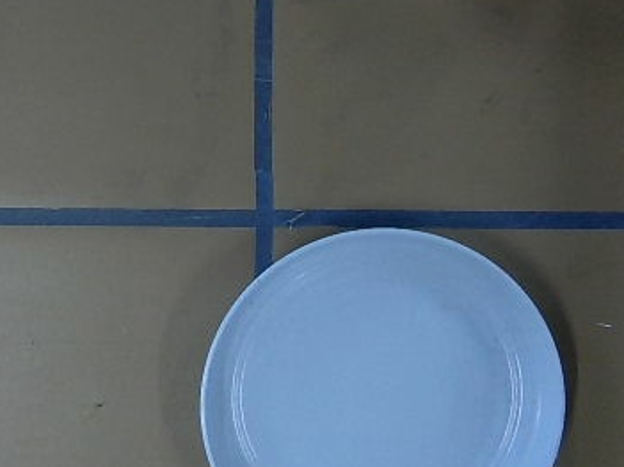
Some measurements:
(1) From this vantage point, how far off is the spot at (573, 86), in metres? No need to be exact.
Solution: 0.47
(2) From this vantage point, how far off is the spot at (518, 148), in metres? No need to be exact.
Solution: 0.47
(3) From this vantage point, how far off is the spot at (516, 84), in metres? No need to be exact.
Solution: 0.47
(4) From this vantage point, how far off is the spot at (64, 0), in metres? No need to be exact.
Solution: 0.45
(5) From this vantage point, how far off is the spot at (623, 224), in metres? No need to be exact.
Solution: 0.48
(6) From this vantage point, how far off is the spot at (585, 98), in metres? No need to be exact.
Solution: 0.47
